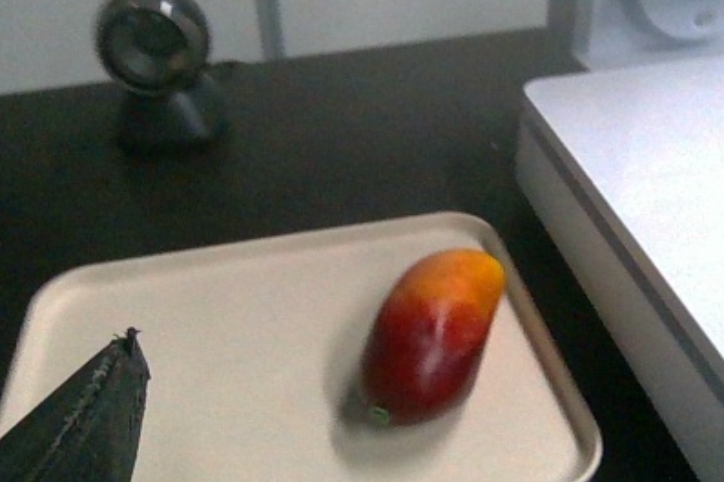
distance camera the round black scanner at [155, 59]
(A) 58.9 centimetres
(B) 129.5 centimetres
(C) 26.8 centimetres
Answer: (A)
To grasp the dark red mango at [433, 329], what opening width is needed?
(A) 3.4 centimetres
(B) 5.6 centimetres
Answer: (B)
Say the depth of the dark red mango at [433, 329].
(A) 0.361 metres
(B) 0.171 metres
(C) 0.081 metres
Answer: (A)
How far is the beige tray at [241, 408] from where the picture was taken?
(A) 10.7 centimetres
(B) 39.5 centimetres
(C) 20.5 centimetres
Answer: (B)
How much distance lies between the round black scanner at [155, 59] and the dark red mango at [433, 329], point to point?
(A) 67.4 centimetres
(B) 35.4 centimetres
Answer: (B)
